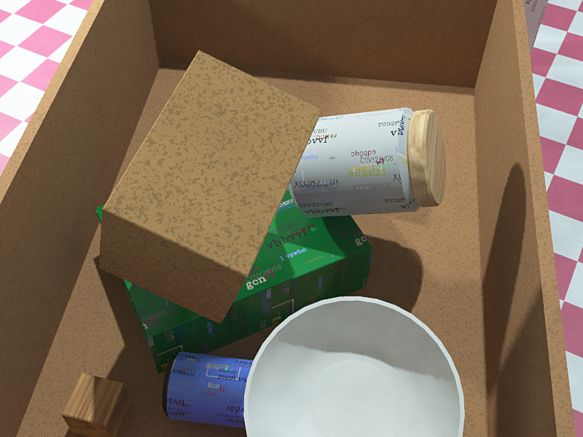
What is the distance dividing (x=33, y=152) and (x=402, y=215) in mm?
357

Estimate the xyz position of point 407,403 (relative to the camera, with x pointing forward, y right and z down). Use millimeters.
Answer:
(524, 86, 138)

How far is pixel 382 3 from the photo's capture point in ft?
2.495

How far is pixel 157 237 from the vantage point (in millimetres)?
426

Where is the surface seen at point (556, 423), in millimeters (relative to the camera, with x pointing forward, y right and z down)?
(403, 151, 117)

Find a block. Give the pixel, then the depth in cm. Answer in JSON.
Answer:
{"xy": [97, 406], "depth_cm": 54.8}

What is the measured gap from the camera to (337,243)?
612mm

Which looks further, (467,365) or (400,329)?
(467,365)

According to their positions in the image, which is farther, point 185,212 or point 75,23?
point 75,23

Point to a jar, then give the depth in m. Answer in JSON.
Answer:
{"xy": [372, 164], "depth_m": 0.546}

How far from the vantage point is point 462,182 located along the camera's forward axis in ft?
2.429

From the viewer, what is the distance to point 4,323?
1.742ft

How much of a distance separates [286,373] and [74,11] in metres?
0.634

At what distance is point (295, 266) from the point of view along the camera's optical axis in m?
0.598

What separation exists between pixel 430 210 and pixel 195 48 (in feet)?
1.134

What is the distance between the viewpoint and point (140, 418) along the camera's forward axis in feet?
1.903

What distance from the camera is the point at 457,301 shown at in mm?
649

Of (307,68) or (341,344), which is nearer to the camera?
(341,344)

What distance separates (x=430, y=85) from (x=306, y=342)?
42.6 centimetres
